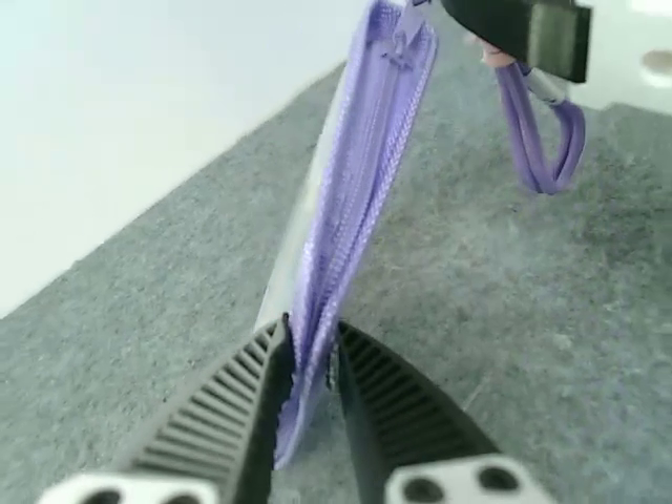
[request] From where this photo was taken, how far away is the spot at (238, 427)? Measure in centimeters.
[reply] 8.6cm
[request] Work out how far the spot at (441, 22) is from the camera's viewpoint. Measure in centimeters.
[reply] 54.7cm
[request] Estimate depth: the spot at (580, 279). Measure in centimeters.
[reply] 27.9cm
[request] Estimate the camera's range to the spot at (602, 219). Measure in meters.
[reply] 0.301m
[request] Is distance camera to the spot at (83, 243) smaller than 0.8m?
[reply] yes
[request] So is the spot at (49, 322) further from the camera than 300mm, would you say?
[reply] yes
